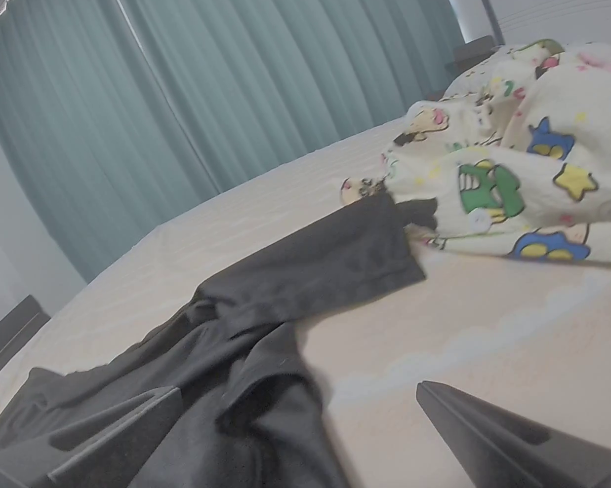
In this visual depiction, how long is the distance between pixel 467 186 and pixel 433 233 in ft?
0.129

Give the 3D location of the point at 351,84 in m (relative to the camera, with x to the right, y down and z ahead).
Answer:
(0.252, -0.860, 1.256)

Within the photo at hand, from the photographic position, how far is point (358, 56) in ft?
3.903

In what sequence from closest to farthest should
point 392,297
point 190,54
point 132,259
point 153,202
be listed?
point 392,297 → point 132,259 → point 190,54 → point 153,202

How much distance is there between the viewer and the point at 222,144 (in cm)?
139.4

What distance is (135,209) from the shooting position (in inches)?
61.80

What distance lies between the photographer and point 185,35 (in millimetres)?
1104

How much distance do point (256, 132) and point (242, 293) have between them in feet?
4.591

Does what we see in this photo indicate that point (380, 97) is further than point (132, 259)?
Yes

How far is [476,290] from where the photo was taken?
4.84 inches

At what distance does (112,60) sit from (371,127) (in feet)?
5.283

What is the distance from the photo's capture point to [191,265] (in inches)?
14.17

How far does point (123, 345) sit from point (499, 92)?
0.405m

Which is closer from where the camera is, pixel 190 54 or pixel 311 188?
pixel 311 188

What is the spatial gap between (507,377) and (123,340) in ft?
1.094

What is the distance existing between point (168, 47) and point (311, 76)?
82.7 centimetres

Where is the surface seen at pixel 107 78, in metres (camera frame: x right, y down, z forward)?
(-1.195, -1.049, 1.165)

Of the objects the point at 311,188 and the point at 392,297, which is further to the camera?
the point at 311,188

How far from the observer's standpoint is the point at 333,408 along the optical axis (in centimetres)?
10.0

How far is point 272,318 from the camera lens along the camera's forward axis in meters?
0.143

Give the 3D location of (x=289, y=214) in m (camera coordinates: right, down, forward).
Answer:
(-0.023, -0.043, 0.375)

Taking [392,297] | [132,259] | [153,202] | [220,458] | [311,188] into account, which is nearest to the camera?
[220,458]

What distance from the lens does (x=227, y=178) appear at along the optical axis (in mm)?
1484
